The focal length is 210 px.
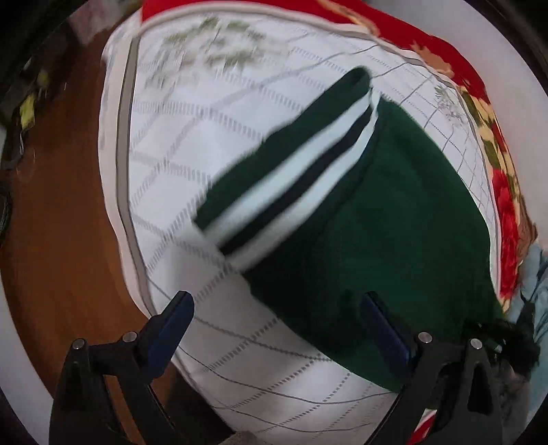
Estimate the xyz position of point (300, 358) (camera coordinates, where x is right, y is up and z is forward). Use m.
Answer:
(0.019, -0.096, 0.135)

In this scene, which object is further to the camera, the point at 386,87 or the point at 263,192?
the point at 386,87

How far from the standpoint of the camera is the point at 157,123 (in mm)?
144

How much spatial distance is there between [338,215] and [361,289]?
0.056 m

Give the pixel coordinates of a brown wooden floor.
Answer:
(62, 212)

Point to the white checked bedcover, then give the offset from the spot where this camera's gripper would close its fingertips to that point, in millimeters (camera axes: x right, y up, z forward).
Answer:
[206, 113], offset (-55, 128, 11)

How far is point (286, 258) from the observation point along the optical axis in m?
0.138

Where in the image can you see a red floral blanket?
(507, 212)

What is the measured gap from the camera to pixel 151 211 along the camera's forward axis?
14.3cm

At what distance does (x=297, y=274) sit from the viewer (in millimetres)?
139

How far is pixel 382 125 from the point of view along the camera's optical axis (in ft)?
0.572

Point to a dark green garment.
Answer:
(394,219)

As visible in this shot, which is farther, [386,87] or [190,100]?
[386,87]

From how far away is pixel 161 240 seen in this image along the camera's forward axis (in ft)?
0.468

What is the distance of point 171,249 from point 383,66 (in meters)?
0.383

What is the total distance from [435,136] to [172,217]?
0.352m

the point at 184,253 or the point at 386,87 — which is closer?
the point at 184,253

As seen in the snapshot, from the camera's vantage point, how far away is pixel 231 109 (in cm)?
14.6

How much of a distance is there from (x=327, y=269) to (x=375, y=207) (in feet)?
0.213

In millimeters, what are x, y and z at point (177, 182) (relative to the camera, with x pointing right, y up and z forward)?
(-73, 36, 142)

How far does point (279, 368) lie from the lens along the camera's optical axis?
135mm
